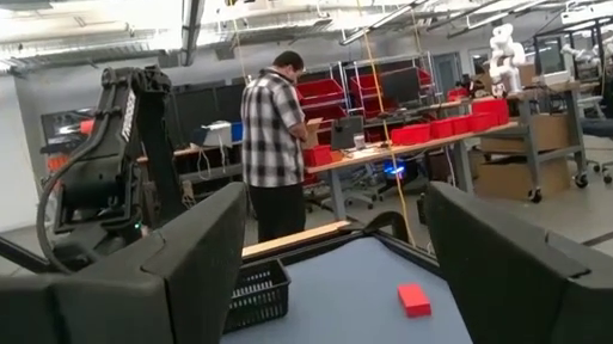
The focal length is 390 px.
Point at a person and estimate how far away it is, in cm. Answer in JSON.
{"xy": [271, 147], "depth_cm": 192.8}
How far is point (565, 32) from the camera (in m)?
4.363
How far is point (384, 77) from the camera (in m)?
4.387
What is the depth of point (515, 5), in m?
4.886
